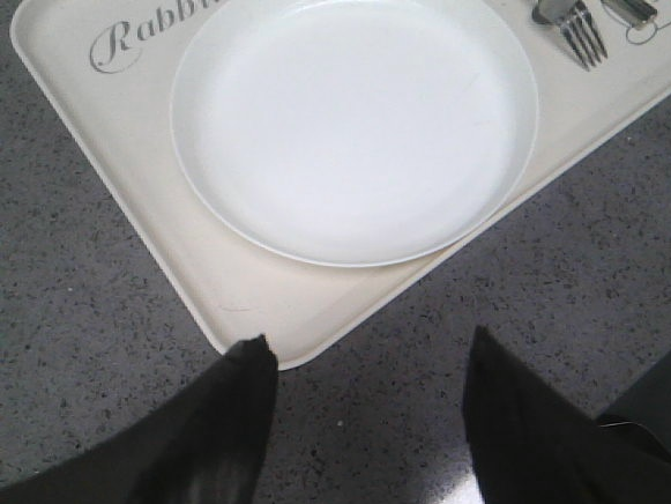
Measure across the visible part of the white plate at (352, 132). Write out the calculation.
Physical size ~ 18.4 cm
Edge pixels: (172, 132), (535, 132)
Size in the image = 535 - 172 = 363 px
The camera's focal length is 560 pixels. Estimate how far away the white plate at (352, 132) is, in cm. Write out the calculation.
Distance from the camera = focal length * physical size / size in the image = 560 * 18.4 / 363 = 28.4 cm
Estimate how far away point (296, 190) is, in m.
0.291
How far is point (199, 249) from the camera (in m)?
0.281
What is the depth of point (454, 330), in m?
0.267
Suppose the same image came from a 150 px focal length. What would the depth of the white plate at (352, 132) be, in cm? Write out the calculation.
Distance from the camera = focal length * physical size / size in the image = 150 * 18.4 / 363 = 7.6 cm
